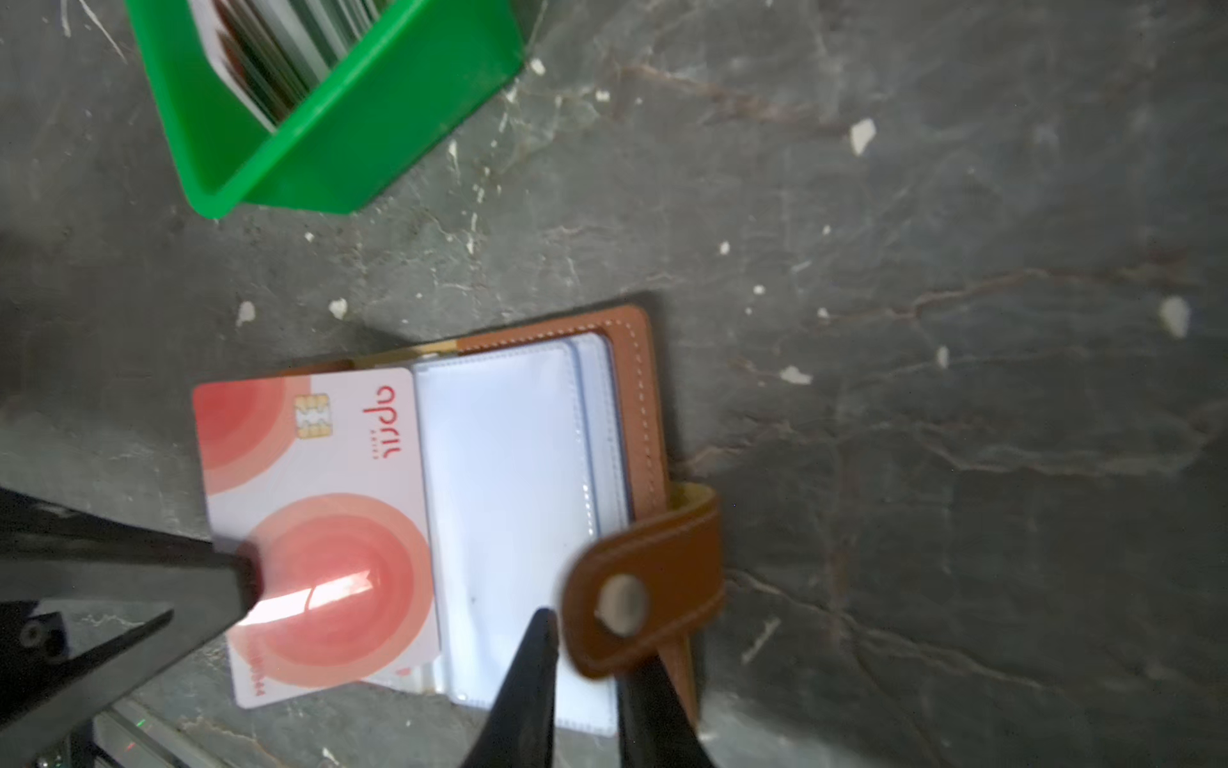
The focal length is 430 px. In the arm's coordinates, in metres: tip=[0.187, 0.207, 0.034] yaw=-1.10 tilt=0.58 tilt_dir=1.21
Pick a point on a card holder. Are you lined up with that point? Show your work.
Card holder: pixel (638, 399)
Spot straight below the gripper: (619, 581)
Gap right in the image ≈ 0.008 m
Gap up in the image ≈ 0.046 m
Image right, in the arm's axes = (cos(yaw), sin(yaw)) = (cos(-1.10), sin(-1.10)) = (0.454, -0.891)
Image up, in the arm's axes = (-sin(yaw), cos(yaw)) = (0.891, 0.454)
Move = gap right × image right + gap up × image up = 0.008 × (0.454, -0.891) + 0.046 × (0.891, 0.454) = (0.045, 0.014) m
Goal = tip + move = (0.187, 0.207) + (0.045, 0.014) = (0.232, 0.221) m
Distance to move = √(0.045² + 0.014²) = 0.047 m
Lined up (within 0.02 m)? 0.047 ≥ 0.02, so no
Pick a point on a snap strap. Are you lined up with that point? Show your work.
Snap strap: pixel (638, 592)
Spot straight below the gripper: (619, 581)
Gap right in the image ≈ 0.017 m
Gap up in the image ≈ 0.018 m (measured in the arm's xy plane; from this camera angle, the point appears below the landing spot)
Image right, in the arm's axes = (cos(yaw), sin(yaw)) = (cos(-1.10), sin(-1.10)) = (0.454, -0.891)
Image up, in the arm's axes = (-sin(yaw), cos(yaw)) = (0.891, 0.454)
Move = gap right × image right + gap up × image up = 0.017 × (0.454, -0.891) + 0.018 × (0.891, 0.454) = (0.024, -0.007) m
Goal = tip + move = (0.187, 0.207) + (0.024, -0.007) = (0.211, 0.200) m
Distance to move = √(0.024² + (-0.007)²) = 0.025 m
Lined up (within 0.02 m)? 0.025 ≥ 0.02, so no
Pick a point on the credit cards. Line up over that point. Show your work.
Credit cards: pixel (318, 532)
Spot straight below the gripper: (619, 581)
Gap right in the image ≈ -0.079 m
Gap up in the image ≈ 0.011 m
Image right, in the arm's axes = (cos(yaw), sin(yaw)) = (cos(-1.10), sin(-1.10)) = (0.454, -0.891)
Image up, in the arm's axes = (-sin(yaw), cos(yaw)) = (0.891, 0.454)
Move = gap right × image right + gap up × image up = -0.079 × (0.454, -0.891) + 0.011 × (0.891, 0.454) = (-0.026, 0.075) m
Goal = tip + move = (0.187, 0.207) + (-0.026, 0.075) = (0.161, 0.282) m
Distance to move = √((-0.026)² + 0.075²) = 0.079 m
Lined up already (within 0.02 m)? 0.079 ≥ 0.02, so no
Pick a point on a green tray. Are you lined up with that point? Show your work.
Green tray: pixel (371, 133)
Spot straight below the gripper: (619, 581)
Gap right in the image ≈ -0.058 m
Gap up in the image ≈ 0.109 m
Image right, in the arm's axes = (cos(yaw), sin(yaw)) = (cos(-1.10), sin(-1.10)) = (0.454, -0.891)
Image up, in the arm's axes = (-sin(yaw), cos(yaw)) = (0.891, 0.454)
Move = gap right × image right + gap up × image up = -0.058 × (0.454, -0.891) + 0.109 × (0.891, 0.454) = (0.071, 0.101) m
Goal = tip + move = (0.187, 0.207) + (0.071, 0.101) = (0.258, 0.308) m
Distance to move = √(0.071² + 0.101²) = 0.123 m
Lined up (within 0.02 m)? 0.123 ≥ 0.02, so no
